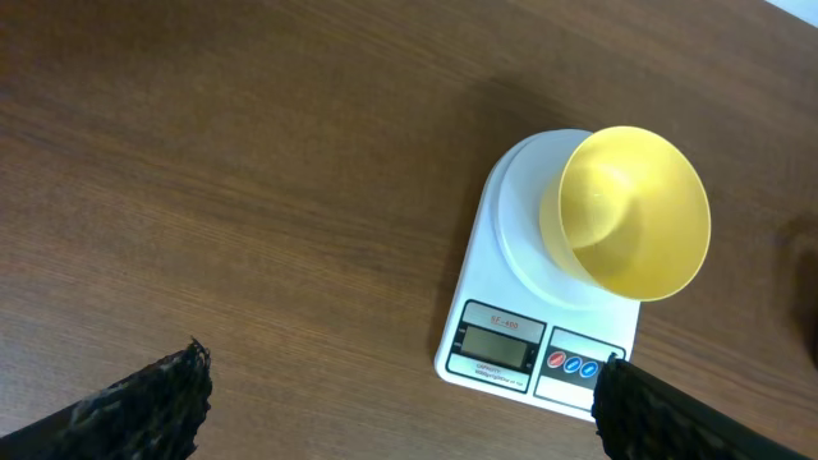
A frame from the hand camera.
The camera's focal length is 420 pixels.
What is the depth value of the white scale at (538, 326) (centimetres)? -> 31.7
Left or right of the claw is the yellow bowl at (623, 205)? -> right
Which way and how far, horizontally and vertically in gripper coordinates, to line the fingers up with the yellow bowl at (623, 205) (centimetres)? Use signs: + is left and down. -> (-16.8, 5.3)
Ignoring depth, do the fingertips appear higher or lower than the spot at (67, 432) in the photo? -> higher
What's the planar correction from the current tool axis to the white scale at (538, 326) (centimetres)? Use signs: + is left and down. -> (-9.9, 13.3)
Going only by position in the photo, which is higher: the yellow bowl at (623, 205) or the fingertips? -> the yellow bowl at (623, 205)
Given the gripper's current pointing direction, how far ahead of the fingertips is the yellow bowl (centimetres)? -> 23.1
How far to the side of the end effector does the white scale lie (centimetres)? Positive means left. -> -9.9
